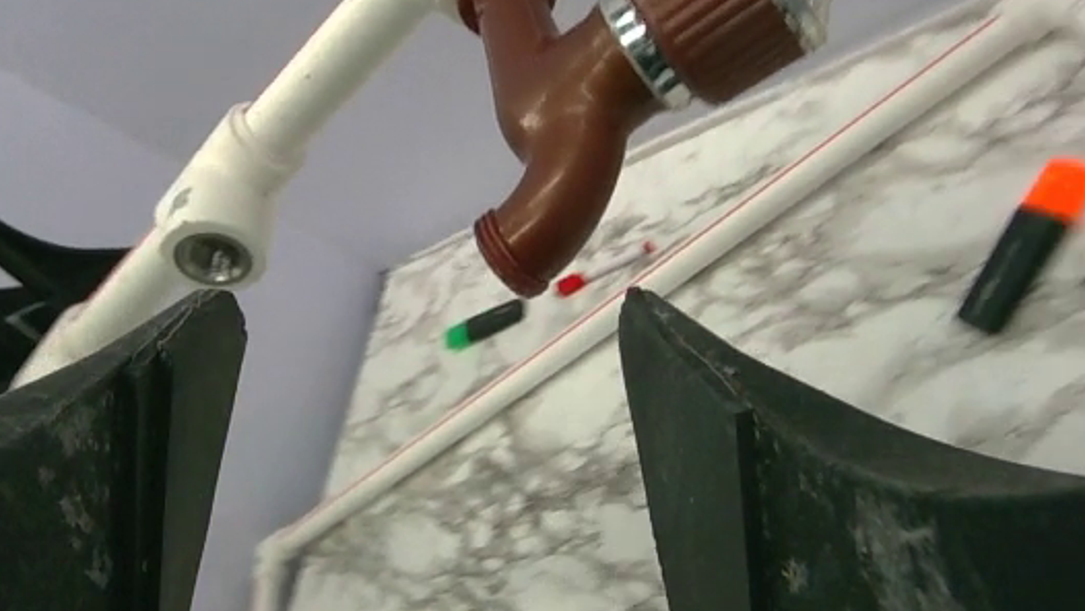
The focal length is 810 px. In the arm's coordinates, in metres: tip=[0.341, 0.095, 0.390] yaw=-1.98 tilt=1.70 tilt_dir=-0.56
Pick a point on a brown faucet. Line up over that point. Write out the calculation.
Brown faucet: at (714, 5)
Spot straight below the gripper: below the image
Error right in the image ~ 0.068 m
Error up in the image ~ 0.032 m
Image right, in the arm's axes = (cos(yaw), sin(yaw)) = (cos(-1.98), sin(-1.98)) = (-0.398, -0.917)
Image up, in the arm's axes = (-sin(yaw), cos(yaw)) = (0.917, -0.398)
Move = error right * image right + error up * image up = 0.068 * (-0.398, -0.917) + 0.032 * (0.917, -0.398) = (0.002, -0.075) m
Goal = tip + move = (0.341, 0.095) + (0.002, -0.075) = (0.343, 0.020) m
Length of the move = sqrt(0.002**2 + (-0.075)**2) = 0.075 m
Lined up already (within 0.02 m)? 0.075 >= 0.02, so no
